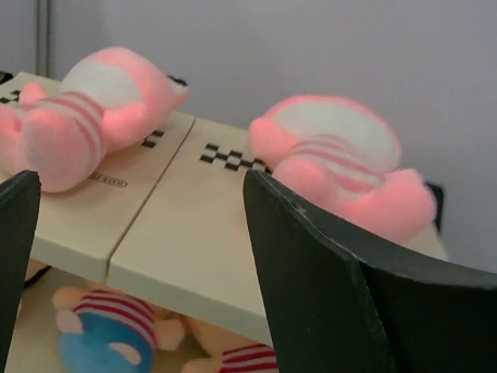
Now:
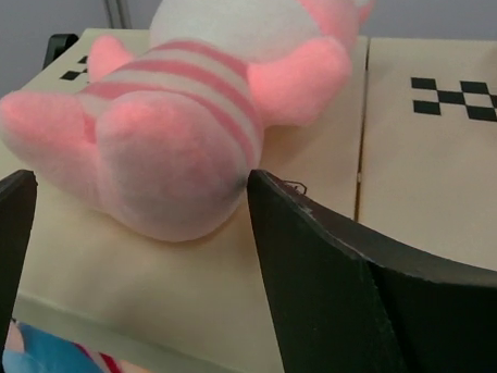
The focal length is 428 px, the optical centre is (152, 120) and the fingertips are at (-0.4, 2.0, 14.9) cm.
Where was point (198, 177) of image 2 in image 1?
[67, 157]
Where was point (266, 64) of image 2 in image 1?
[113, 111]
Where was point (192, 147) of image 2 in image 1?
[66, 138]
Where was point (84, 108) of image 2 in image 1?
[16, 115]
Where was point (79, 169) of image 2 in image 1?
[8, 143]
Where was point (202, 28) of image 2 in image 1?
[87, 87]
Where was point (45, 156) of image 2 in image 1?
out of view
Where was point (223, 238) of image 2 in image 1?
[77, 197]
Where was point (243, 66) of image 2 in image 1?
[102, 110]
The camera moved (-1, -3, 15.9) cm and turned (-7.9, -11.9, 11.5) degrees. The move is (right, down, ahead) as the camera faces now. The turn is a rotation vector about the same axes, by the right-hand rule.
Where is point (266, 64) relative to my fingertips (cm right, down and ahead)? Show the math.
Match in image 1: (113, 111)
Lens distortion: small
Corrected for the turn = (113, 111) rotated by (7.9, 11.9, -11.5) degrees = (195, 51)
Shift in x = 195 - 266 = -71 px
Pixels from centre = 195 - 152 = 43 px
Depth = (focal length · move right - pixels from centre · move ahead) / shift = (428 · (-1) - 43 · 15.9) / (-71) = (-428 - 683.7) / (-71) = -1111.7 / (-71) = 15.7 cm
Right of the camera = (x - centre x) · depth / focal length = (266 - 152) · 15.7 / 428 = 4.2 cm
Down from the camera = (y - centre y) · depth / focal length = (64 - 120) · 15.7 / 428 = -2.1 cm
From the fingertips = (right, down, depth) - fingertips = (4.2, -2.1, 15.7) - (-0.4, 2.0, 14.9) = (4.6, -4.1, 0.8) cm
Would the fingertips close on that exact spot? no
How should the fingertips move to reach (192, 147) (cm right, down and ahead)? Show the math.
Match in image 1: (66, 138)
Lens distortion: small
Corrected for the turn = (66, 138) rotated by (7.9, 11.9, -11.5) degrees = (155, 87)
Shift in y = 87 - 147 = -60 px
Pixels from centre = 87 - 120 = -33 px
Depth = (focal length · move down - pixels from centre · move ahead) / shift = (428 · (-3) - (-33) · 15.9) / (-60) = (-1284 - (-524.7)) / (-60) = -759.3 / (-60) = 12.7 cm
Right of the camera = (x - centre x) · depth / focal length = (192 - 152) · 12.7 / 428 = 1.2 cm
Down from the camera = (y - centre y) · depth / focal length = (147 - 120) · 12.7 / 428 = 0.8 cm
From the fingertips = (right, down, depth) - fingertips = (1.2, 0.8, 12.7) - (-0.4, 2.0, 14.9) = (1.6, -1.2, -2.2) cm
Would the fingertips close on that exact spot? no
